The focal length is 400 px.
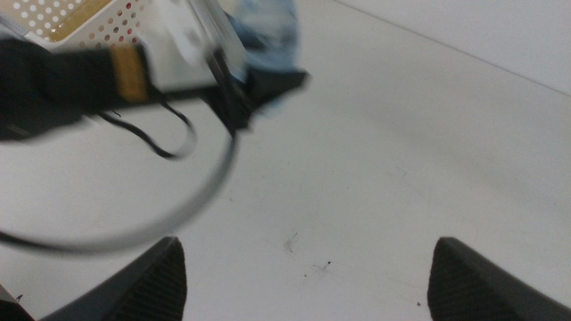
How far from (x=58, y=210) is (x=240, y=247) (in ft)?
0.820

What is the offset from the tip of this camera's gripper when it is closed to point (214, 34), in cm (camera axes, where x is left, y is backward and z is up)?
(5.5, -17.6, 12.6)

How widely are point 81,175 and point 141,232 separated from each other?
13.1 cm

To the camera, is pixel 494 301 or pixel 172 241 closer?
pixel 494 301

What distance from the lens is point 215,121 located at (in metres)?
0.577

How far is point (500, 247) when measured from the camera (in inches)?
17.80

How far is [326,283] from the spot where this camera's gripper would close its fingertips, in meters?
0.351

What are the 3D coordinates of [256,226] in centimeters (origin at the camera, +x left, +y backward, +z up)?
(2.8, -49.2, -7.8)

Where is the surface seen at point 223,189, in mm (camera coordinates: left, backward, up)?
(73, -522, -35)

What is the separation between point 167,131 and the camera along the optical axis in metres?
0.577

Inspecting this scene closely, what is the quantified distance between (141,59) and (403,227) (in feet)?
1.117

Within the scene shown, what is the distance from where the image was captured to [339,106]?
57.0 centimetres

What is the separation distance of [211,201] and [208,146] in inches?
3.28

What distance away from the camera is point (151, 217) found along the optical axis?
0.512 meters

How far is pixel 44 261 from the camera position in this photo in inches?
19.58

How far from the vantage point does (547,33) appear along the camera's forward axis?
18.92 inches

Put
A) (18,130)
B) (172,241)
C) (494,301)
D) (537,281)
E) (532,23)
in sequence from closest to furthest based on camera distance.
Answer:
(494,301) < (172,241) < (18,130) < (537,281) < (532,23)

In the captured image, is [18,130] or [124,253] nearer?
[18,130]

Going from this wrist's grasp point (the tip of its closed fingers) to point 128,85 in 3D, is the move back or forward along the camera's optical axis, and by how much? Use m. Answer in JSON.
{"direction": "forward", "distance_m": 0.170}

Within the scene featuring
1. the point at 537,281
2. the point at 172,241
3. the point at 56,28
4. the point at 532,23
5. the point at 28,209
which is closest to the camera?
the point at 172,241

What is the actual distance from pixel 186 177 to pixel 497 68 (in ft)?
1.502

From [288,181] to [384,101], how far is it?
0.594 ft

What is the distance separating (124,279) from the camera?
9.0cm

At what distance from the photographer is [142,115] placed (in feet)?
1.954

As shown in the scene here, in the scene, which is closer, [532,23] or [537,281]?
[537,281]

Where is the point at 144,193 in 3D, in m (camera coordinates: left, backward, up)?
(0.176, -0.530, -0.041)

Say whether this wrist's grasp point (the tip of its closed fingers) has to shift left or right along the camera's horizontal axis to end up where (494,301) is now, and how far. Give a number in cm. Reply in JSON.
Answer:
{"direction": "right", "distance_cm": 3.7}
